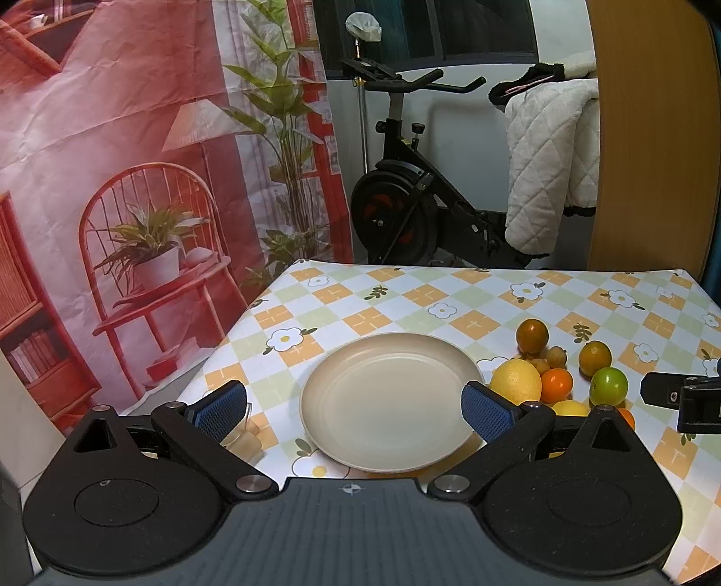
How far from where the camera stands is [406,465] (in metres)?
0.273

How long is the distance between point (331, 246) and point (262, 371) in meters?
0.859

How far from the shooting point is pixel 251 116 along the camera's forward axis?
0.854m

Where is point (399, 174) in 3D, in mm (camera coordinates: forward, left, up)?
(1276, -188, 529)

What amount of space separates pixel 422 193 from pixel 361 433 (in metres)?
1.102

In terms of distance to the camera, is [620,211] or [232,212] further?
[232,212]

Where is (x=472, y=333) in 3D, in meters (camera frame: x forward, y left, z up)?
(0.439, -0.163, -0.038)

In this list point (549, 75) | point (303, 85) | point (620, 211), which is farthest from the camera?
point (303, 85)

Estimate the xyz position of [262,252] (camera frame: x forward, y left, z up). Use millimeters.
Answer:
(1039, 288, 172)

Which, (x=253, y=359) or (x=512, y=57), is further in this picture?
(x=512, y=57)

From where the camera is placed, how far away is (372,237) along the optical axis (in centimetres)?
154.6

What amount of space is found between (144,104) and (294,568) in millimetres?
953

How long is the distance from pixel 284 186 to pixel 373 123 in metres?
0.818

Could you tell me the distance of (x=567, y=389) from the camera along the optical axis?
0.302 meters

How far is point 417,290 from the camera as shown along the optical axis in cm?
55.4

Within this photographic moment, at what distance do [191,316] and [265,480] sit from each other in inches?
38.17

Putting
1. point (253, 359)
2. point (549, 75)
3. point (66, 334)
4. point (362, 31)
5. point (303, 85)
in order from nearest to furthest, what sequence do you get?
point (253, 359) < point (66, 334) < point (549, 75) < point (303, 85) < point (362, 31)

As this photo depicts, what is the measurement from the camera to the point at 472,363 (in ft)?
1.164

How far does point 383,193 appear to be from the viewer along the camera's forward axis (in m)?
1.376

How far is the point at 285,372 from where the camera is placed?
1.404 feet

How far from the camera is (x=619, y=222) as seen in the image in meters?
0.566

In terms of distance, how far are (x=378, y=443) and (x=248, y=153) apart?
891mm

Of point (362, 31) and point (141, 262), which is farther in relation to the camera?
point (362, 31)
